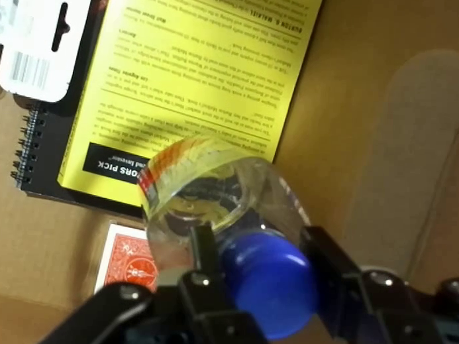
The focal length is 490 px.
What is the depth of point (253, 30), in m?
0.329
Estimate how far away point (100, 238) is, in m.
0.372
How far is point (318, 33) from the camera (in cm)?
33.3
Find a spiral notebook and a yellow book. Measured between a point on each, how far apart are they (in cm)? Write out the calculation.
Spiral notebook: at (47, 153), depth: about 34.4 cm
Yellow book: at (198, 61), depth: about 32.6 cm
Gap across the image: about 12.1 cm
Depth gap = 34.4 - 32.6 = 1.8 cm
Straight-line distance = sqrt(gap across the image^2 + depth gap^2) = sqrt(12.1^2 + 1.8^2) = 12.2 cm
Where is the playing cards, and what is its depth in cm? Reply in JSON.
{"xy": [131, 260], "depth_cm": 36.5}
